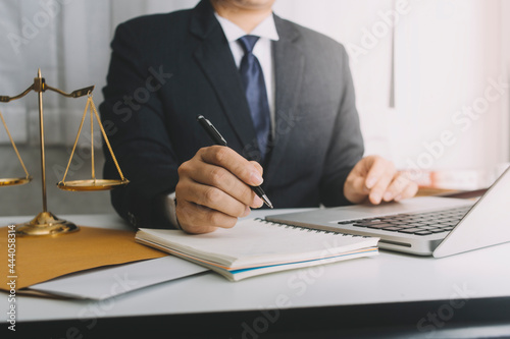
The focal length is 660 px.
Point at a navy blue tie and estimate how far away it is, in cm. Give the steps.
Location: (255, 93)
Endpoints: (246, 36), (263, 159)
Size in the image = sqrt((263 - 246)^2 + (159 - 36)^2) = 124 px
Physical size ≈ 23.3 cm
Depth = focal length * physical size / size in the image = 660 * 23.3 / 124 = 124.0 cm
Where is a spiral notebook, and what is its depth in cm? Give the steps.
Location: (258, 247)
Endpoints: (136, 239), (376, 249)
Size in the image = sqrt((376 - 136)^2 + (249 - 239)^2) = 240 px
Physical size ≈ 23.9 cm
Depth = focal length * physical size / size in the image = 660 * 23.9 / 240 = 65.7 cm
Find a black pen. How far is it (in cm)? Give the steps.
Location: (223, 143)
Endpoints: (199, 115), (272, 208)
Size in the image = sqrt((272 - 199)^2 + (208 - 115)^2) = 118 px
Physical size ≈ 13.6 cm
Depth = focal length * physical size / size in the image = 660 * 13.6 / 118 = 76.1 cm
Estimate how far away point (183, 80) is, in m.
1.19
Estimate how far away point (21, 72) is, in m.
1.31
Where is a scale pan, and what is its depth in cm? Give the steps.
Location: (91, 184)
Endpoints: (57, 185), (129, 181)
Size in the image = sqrt((129 - 57)^2 + (185 - 181)^2) = 72 px
Physical size ≈ 8.4 cm
Depth = focal length * physical size / size in the image = 660 * 8.4 / 72 = 77.0 cm
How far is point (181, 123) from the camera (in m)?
1.19
